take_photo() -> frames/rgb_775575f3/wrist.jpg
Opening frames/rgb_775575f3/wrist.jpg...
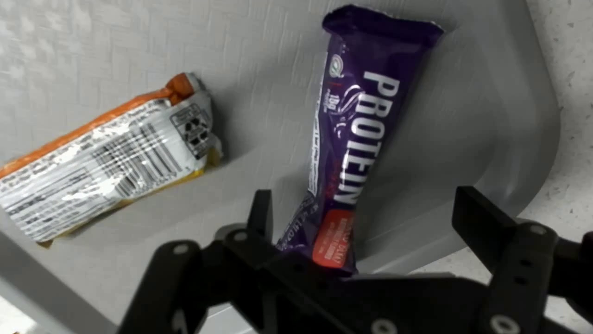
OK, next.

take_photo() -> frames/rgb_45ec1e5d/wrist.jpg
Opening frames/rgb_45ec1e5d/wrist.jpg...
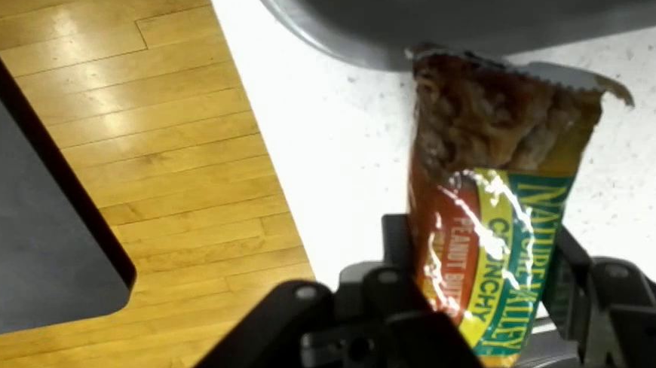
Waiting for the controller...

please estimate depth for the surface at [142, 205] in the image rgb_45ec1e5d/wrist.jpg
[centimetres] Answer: 138.0 centimeters
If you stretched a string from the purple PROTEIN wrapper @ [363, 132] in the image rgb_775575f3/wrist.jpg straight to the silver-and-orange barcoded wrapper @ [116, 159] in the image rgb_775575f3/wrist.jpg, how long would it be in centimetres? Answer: 10.8 centimeters
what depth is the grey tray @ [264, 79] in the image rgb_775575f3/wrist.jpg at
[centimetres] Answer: 15.9 centimeters
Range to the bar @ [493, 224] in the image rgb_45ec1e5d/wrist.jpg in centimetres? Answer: 13.7 centimeters
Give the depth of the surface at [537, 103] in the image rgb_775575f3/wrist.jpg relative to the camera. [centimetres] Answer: 14.9 centimeters
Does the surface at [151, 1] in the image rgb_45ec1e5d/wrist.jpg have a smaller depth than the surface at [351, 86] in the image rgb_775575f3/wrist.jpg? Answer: nope
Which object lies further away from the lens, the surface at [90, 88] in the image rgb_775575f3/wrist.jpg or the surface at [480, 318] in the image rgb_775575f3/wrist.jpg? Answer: the surface at [90, 88] in the image rgb_775575f3/wrist.jpg
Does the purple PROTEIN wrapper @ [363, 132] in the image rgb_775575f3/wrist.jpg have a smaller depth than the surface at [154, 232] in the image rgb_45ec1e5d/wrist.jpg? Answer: yep
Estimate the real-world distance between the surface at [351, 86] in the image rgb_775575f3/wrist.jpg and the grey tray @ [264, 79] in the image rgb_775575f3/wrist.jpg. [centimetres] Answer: 4.4 centimeters
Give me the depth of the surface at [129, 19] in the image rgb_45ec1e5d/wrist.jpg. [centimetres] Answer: 110.2 centimeters
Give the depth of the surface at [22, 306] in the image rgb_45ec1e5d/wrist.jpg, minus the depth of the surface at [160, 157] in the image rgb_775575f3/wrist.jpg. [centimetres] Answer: 16.0 centimeters
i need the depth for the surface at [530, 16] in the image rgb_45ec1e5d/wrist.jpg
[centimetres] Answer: 17.8 centimeters
